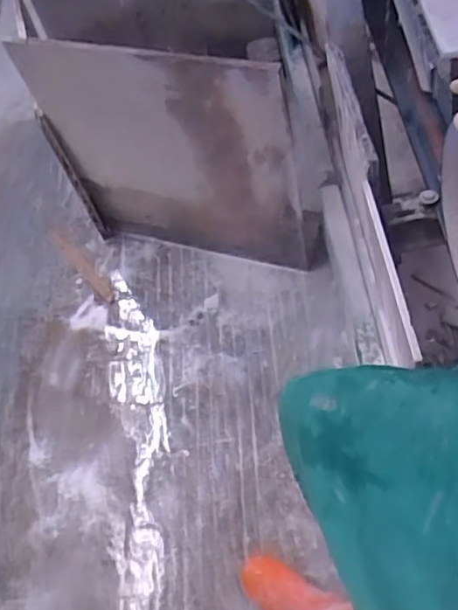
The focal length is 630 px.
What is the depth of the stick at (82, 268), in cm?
163.7
